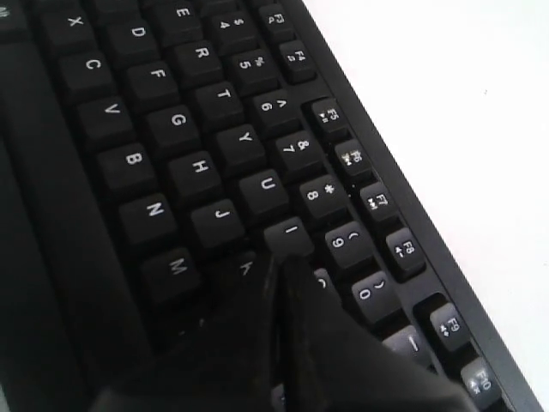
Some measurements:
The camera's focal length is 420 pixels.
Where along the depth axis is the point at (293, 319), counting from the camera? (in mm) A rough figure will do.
Its depth is about 83 mm.
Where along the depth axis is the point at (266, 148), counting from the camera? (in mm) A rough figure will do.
Its depth is about 154 mm.
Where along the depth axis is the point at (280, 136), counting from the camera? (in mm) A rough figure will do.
Its depth is about 158 mm.
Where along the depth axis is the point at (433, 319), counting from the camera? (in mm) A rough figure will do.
Its depth is about 142 mm.
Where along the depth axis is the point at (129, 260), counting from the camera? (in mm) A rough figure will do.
Its depth is about 127 mm.
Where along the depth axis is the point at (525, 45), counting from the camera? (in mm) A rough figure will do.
Its depth is about 254 mm.
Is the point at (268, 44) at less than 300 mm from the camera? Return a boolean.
True
